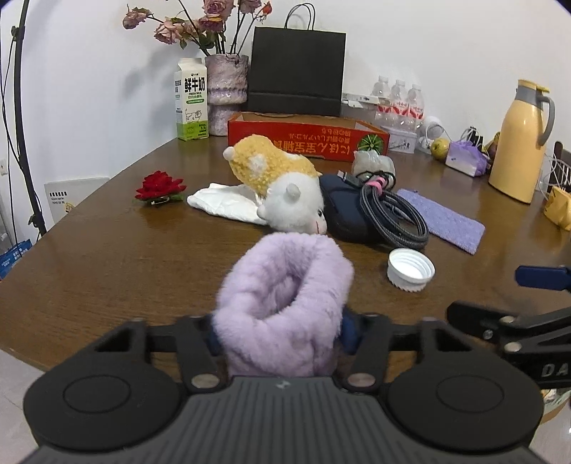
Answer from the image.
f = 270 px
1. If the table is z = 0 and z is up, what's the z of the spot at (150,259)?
0 cm
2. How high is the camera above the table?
13 cm
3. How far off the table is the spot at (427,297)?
0 cm
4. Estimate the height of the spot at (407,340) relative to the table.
6 cm
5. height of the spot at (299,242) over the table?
6 cm
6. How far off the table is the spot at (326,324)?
5 cm
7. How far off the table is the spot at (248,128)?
6 cm
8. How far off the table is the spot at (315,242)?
6 cm
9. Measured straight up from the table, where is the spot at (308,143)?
3 cm
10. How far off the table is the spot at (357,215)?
3 cm
